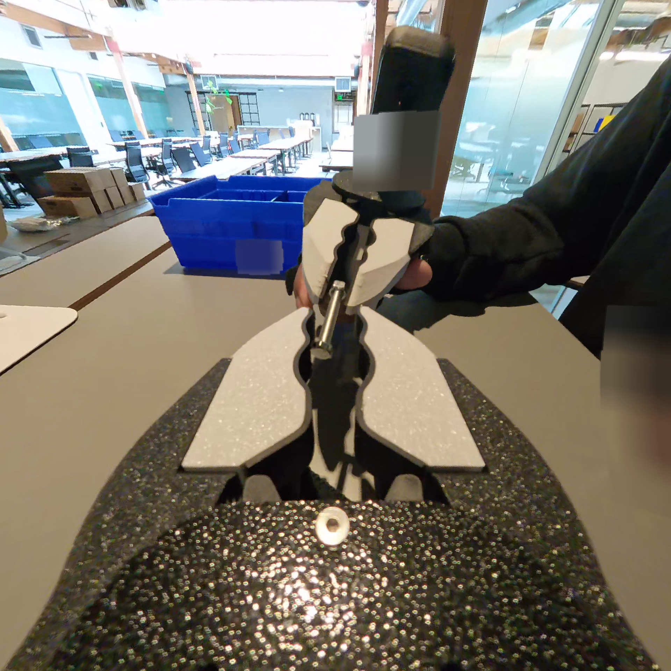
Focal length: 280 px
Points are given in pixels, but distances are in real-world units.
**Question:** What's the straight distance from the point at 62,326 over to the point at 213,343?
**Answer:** about 17.4 centimetres

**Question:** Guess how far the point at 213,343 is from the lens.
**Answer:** about 29.7 centimetres

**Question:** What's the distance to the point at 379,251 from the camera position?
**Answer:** about 16.5 centimetres

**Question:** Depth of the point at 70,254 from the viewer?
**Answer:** about 48.2 centimetres

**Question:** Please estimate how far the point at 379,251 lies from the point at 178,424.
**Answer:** about 13.5 centimetres

